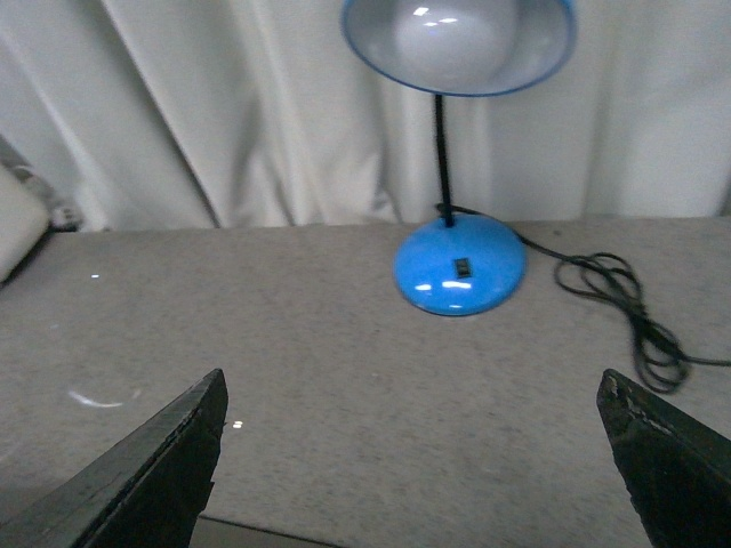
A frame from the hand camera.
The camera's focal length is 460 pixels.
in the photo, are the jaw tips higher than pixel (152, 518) Yes.
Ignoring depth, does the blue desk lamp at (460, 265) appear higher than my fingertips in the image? Yes.
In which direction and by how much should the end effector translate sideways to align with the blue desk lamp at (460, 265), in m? Roughly 0.084 meters right.
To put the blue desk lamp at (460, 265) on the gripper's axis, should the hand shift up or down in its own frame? You'd move down.
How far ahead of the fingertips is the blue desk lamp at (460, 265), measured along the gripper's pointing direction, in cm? It's 31.9 centimeters.
